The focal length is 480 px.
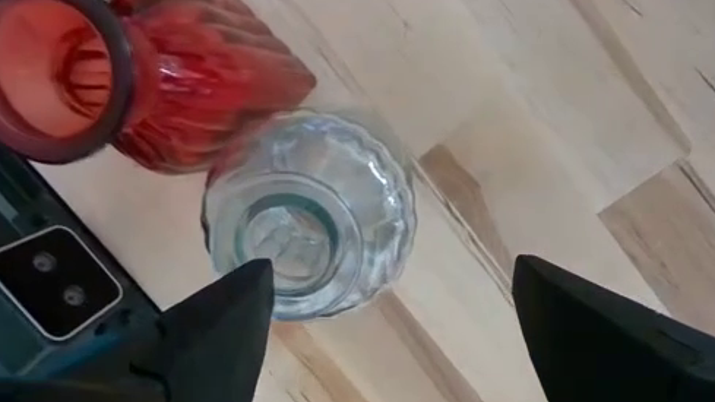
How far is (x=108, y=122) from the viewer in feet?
0.306

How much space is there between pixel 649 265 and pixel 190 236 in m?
0.199

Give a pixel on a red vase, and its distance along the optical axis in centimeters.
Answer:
(122, 72), 9.1 centimeters

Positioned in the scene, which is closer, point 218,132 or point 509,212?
point 218,132

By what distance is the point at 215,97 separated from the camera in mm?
136

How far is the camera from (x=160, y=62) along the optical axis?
0.115 m

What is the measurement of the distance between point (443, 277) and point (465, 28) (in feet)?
0.339

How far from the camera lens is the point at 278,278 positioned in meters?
0.113

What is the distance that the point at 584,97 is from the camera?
0.613ft

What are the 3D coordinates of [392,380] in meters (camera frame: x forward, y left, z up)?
(0.223, -0.016, -0.084)

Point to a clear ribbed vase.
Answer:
(312, 218)

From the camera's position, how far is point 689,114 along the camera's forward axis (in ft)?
0.607

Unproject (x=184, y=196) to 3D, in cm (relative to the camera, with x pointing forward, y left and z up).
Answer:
(21.0, 7.7, 0.2)

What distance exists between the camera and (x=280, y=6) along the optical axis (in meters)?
0.188

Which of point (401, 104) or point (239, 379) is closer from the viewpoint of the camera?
point (239, 379)

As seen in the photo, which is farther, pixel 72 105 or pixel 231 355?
pixel 72 105

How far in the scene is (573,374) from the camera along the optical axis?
0.082m

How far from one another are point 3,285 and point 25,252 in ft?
0.056

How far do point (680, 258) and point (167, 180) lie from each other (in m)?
0.221
